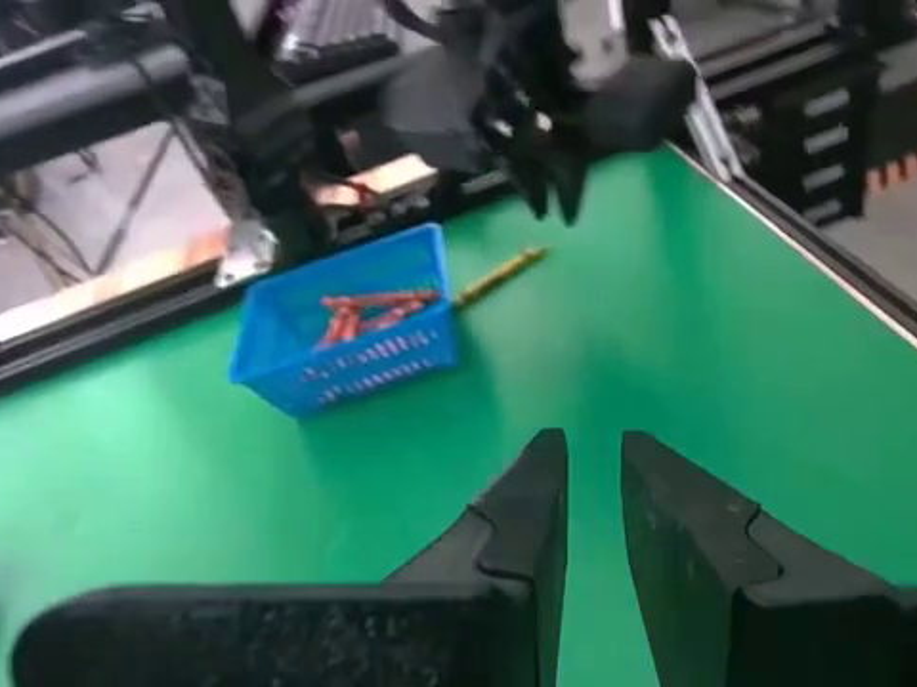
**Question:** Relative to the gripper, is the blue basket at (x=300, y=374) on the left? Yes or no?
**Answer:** Yes

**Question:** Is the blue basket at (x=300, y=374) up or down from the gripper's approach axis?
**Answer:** Down

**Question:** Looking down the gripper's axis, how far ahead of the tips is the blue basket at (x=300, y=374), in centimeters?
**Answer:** Approx. 27.6 cm

